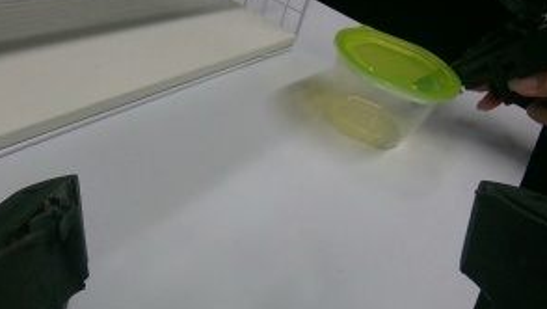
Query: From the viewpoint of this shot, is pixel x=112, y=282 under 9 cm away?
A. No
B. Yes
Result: A. No
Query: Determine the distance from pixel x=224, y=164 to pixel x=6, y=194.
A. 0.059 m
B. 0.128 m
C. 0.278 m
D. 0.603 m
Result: B. 0.128 m
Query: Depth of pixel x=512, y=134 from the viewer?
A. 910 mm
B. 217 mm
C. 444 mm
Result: C. 444 mm
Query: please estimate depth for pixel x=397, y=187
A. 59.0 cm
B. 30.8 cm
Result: B. 30.8 cm
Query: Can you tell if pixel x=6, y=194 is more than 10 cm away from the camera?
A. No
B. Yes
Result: B. Yes
